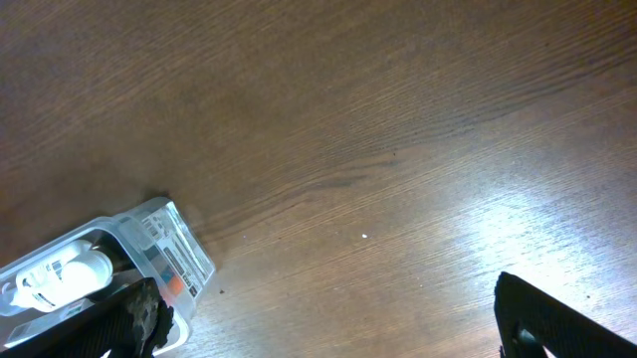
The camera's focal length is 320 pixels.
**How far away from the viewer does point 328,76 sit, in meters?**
Maybe 0.304 meters.

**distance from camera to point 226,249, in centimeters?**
Looks like 36.6 centimeters.

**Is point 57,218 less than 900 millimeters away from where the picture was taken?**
Yes.

